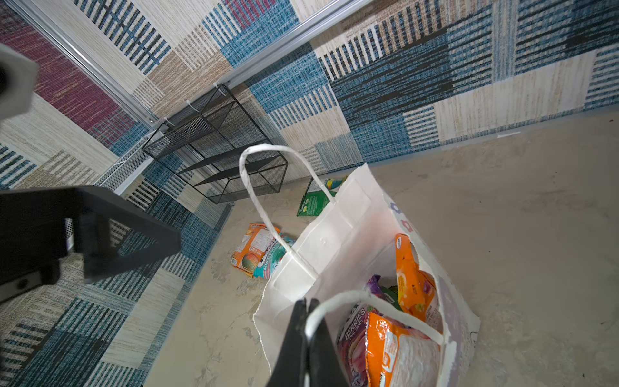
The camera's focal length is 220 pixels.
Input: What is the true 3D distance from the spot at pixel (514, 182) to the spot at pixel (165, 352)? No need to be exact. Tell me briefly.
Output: Looks like 960 mm.
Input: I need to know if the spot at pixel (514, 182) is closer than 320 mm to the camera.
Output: no
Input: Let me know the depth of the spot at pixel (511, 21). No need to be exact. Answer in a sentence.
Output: It's about 389 mm away.
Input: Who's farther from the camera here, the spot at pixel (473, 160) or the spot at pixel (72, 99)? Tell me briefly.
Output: Farther: the spot at pixel (72, 99)
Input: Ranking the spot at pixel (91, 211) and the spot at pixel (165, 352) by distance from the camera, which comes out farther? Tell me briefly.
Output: Looks like the spot at pixel (165, 352).
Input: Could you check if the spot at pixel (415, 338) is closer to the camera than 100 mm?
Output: no
